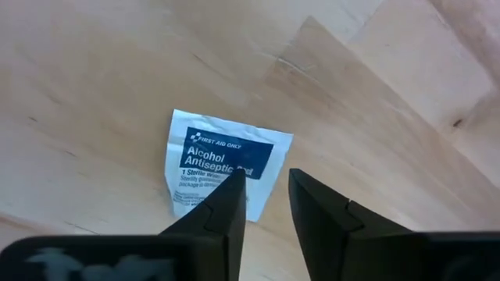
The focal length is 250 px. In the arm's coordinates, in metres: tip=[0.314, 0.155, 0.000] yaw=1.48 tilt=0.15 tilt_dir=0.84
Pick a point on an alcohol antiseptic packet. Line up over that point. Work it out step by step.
Alcohol antiseptic packet: pixel (211, 156)
Where the gripper would land: (267, 163)
Gap right in the image ≈ -0.027 m
Gap up in the image ≈ 0.007 m
Image right, in the arm's axes = (cos(yaw), sin(yaw)) = (cos(1.48), sin(1.48)) = (0.091, 0.996)
Image up, in the arm's axes = (-sin(yaw), cos(yaw)) = (-0.996, 0.091)
Move = gap right · image right + gap up · image up = -0.027 · (0.091, 0.996) + 0.007 · (-0.996, 0.091) = (-0.009, -0.026) m
Goal = tip + move = (0.314, 0.155) + (-0.009, -0.026) = (0.305, 0.129) m
Distance to move = √((-0.009)² + (-0.026)²) = 0.028 m
Lined up already (within 0.02 m)? 0.028 ≥ 0.02, so no
